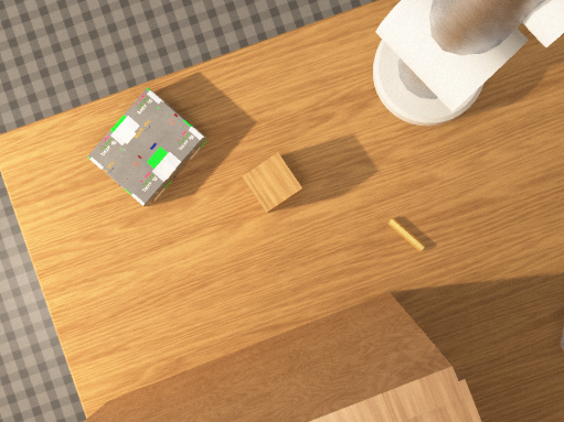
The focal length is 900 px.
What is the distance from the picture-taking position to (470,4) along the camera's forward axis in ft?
2.05

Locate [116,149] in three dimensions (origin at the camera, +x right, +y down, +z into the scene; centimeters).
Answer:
(-16.1, -6.0, 88.1)

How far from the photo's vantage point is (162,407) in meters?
0.71

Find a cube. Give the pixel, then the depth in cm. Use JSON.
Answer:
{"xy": [273, 183], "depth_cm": 86.3}

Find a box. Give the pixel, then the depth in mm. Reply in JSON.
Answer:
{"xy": [147, 148], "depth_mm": 879}

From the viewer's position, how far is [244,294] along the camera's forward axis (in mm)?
906

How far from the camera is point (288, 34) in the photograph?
0.91 metres

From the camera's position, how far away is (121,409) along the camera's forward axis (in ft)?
2.62

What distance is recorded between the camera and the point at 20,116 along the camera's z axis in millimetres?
1768

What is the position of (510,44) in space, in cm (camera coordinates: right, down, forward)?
(17.5, -12.8, 68.2)

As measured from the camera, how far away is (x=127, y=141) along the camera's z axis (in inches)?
34.66

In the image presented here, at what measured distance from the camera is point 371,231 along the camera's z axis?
2.952ft
